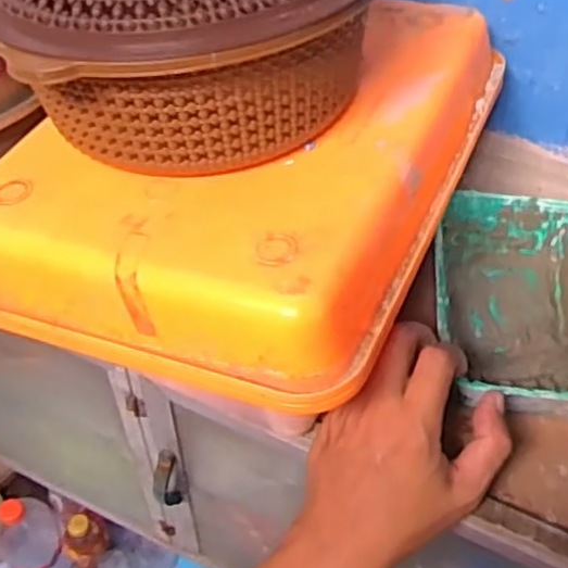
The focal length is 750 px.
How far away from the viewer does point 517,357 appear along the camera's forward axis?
502mm

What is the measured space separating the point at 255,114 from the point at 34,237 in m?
0.135

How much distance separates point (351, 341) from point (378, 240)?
56 mm

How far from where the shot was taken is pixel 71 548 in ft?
3.560

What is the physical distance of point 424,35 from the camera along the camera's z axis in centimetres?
50.7

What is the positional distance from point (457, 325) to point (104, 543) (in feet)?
2.518

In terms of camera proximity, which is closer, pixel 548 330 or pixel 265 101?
pixel 265 101

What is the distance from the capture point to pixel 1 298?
42.6cm

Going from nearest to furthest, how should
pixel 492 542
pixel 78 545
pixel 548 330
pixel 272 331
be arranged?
1. pixel 272 331
2. pixel 492 542
3. pixel 548 330
4. pixel 78 545

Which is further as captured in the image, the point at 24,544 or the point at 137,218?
the point at 24,544

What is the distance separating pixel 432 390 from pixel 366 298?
0.065 meters

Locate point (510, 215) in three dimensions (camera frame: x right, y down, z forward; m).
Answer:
(0.166, -0.050, 0.548)

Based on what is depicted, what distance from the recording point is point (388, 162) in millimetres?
414

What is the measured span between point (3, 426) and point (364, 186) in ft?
1.765

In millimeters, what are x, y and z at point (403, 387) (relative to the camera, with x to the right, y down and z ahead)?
(65, 56, 408)

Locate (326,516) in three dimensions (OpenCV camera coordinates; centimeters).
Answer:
(2.4, 12.9, 41.5)

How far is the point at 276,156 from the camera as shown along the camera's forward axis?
418mm

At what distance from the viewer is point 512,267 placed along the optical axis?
0.563 m

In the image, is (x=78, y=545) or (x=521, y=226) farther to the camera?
(x=78, y=545)

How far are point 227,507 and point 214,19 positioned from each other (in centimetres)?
40.1

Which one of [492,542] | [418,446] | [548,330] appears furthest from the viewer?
[548,330]

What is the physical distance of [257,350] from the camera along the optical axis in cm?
36.0

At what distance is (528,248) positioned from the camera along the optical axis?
0.560 m
